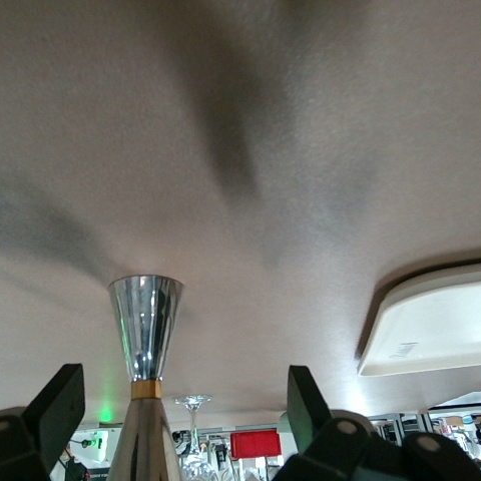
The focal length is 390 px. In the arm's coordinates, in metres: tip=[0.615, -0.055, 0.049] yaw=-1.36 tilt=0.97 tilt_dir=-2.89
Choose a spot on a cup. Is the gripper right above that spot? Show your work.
Cup: pixel (145, 326)
Where the gripper would land: (179, 273)
Gap right in the picture ≈ -0.018 m
Gap up in the picture ≈ -0.014 m
Picture right, in the arm's axes = (cos(yaw), sin(yaw)) = (cos(-1.36), sin(-1.36)) = (0.209, -0.978)
Picture up, in the arm's axes = (-sin(yaw), cos(yaw)) = (0.978, 0.209)
Move = gap right × picture right + gap up × picture up = -0.018 × (0.209, -0.978) + (-0.014) × (0.978, 0.209) = (-0.017, 0.015) m
Goal = tip + move = (0.615, -0.055) + (-0.017, 0.015) = (0.598, -0.040) m
Length of the move = √((-0.017)² + 0.015²) = 0.023 m
Lined up (within 0.02 m)? 0.023 ≥ 0.02, so no
